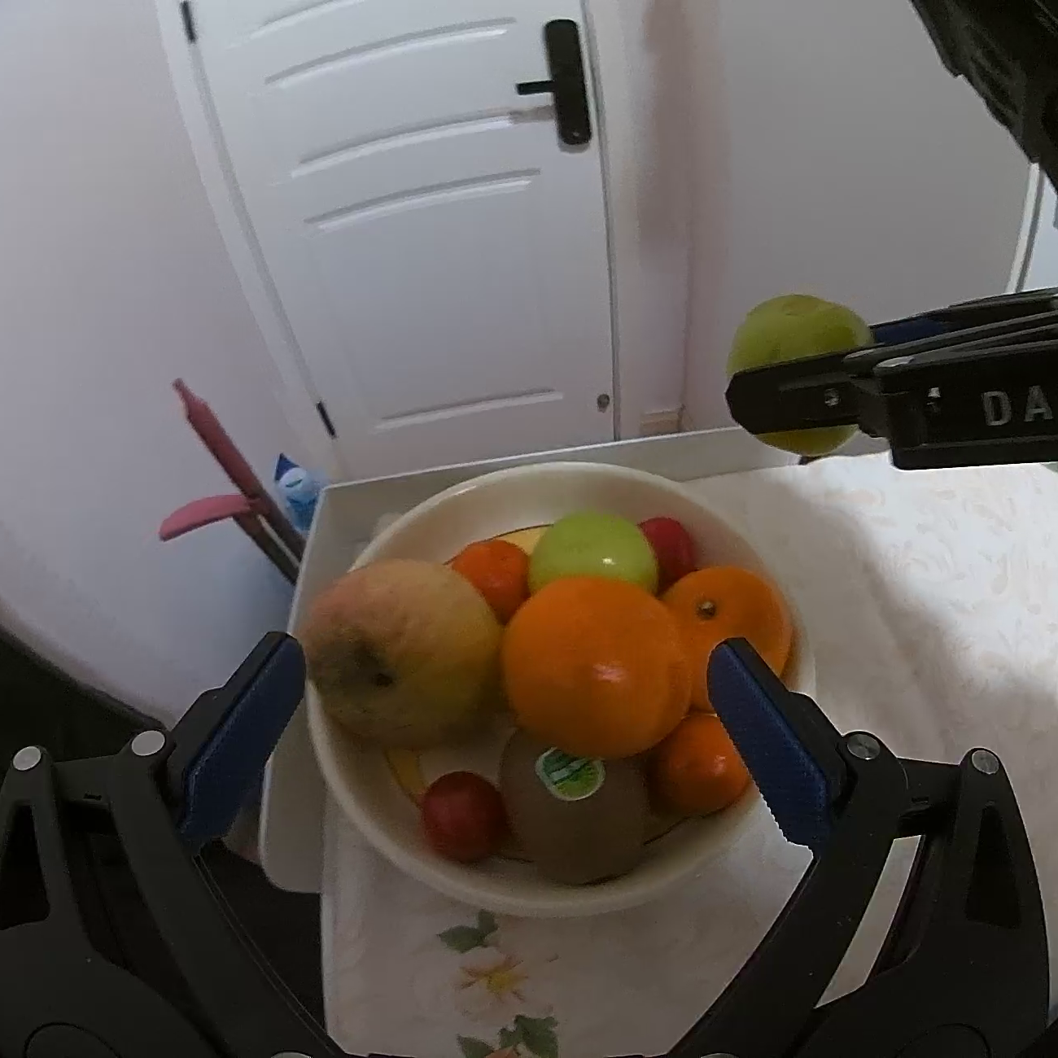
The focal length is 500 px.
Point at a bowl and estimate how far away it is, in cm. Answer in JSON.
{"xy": [504, 501], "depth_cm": 24.1}
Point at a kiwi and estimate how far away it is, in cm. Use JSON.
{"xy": [577, 813], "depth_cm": 12.7}
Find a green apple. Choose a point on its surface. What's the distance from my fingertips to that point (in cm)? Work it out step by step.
Where the fingertips would meet: at (505, 630), depth ~ 13.1 cm
Green apple: at (586, 541), depth ~ 17.7 cm
Ahead = object depth - fingertip depth = 17.7 - 13.1 = 4.6 cm
Right of the fingertips ~ 2.9 cm
Down from the fingertips ~ -2.0 cm
Straight-line distance = sqrt(ahead**2 + right**2 + down**2) = sqrt(4.6**2 + 2.9**2 + (-2.0)**2) = 5.8 cm
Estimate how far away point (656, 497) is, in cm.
22.3
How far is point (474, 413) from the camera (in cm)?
127.0
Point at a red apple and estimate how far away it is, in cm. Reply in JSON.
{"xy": [676, 553], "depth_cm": 20.3}
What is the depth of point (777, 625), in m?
0.154
